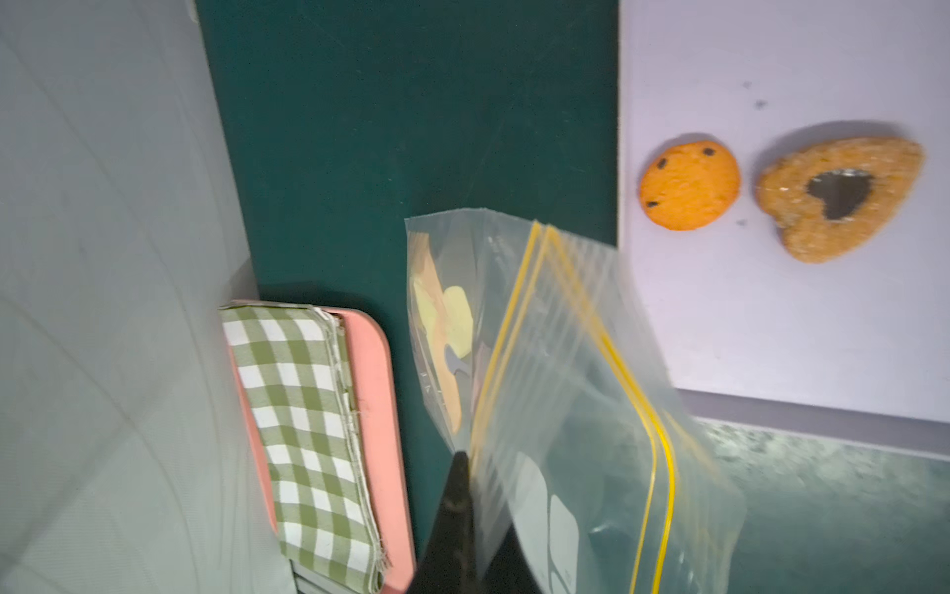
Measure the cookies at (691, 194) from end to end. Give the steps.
Physical size ≈ 4.0 cm
Opposite edges: (680, 145), (699, 227)
Size in pixels = √((699 − 680)² + (227 − 145)²) = 84 px
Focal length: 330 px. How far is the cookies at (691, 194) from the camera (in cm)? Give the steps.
Distance from the camera = focal length × physical size ÷ size in pixels = 330 × 4.0 ÷ 84 = 15.7 cm
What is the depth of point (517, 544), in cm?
6.5
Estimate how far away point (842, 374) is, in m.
0.161
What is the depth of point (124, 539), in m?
0.307
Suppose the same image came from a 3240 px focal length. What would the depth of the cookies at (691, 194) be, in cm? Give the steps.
Distance from the camera = focal length × physical size ÷ size in pixels = 3240 × 4.0 ÷ 84 = 154.3 cm
